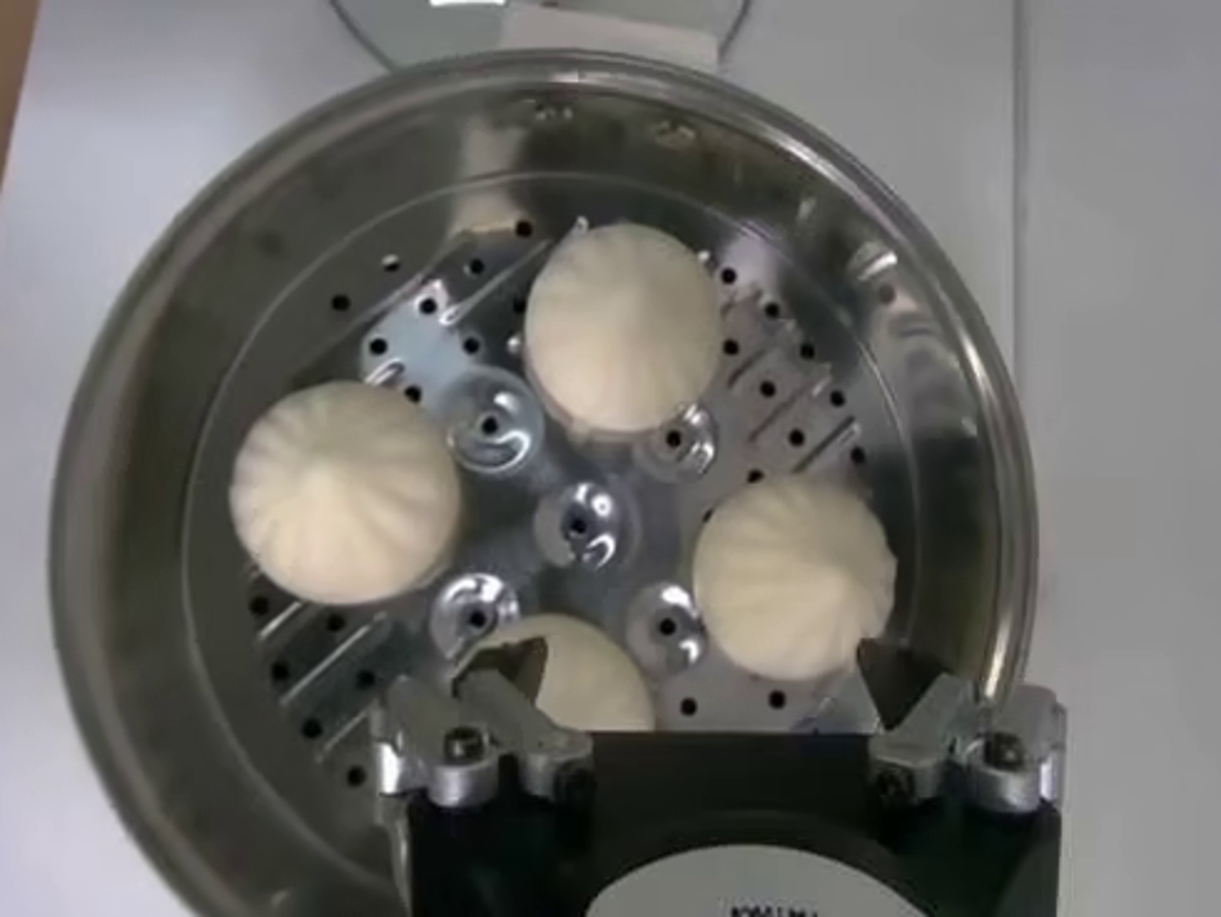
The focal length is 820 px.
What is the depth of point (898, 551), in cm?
33.5
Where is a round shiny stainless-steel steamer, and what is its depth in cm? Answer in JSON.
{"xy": [345, 265], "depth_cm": 31.7}
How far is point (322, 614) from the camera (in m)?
0.298
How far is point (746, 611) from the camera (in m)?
0.286
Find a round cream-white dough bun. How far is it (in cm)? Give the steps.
Location: (345, 477)
Edges: (236, 520), (451, 466)
Size in pixels = √((451 − 236)² + (520 − 466)²) = 222 px
Physical size ≈ 7.1 cm
Distance = focal length × physical size ÷ size in pixels = 820 × 7.1 ÷ 222 = 26.2 cm
